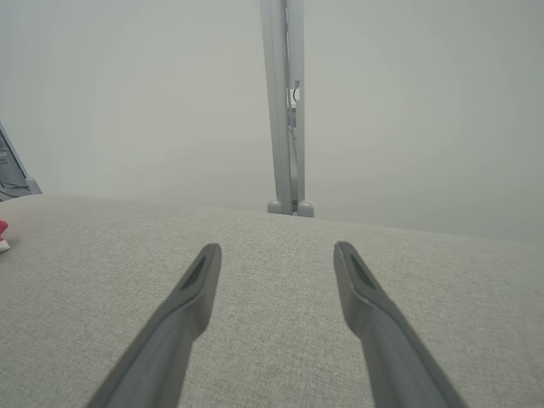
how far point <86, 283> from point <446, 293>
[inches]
12.9

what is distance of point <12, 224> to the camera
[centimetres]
40.7

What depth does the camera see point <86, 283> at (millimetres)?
264

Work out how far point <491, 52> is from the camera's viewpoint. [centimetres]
42.4

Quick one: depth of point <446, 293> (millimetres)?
226

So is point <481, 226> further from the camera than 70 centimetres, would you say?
No.

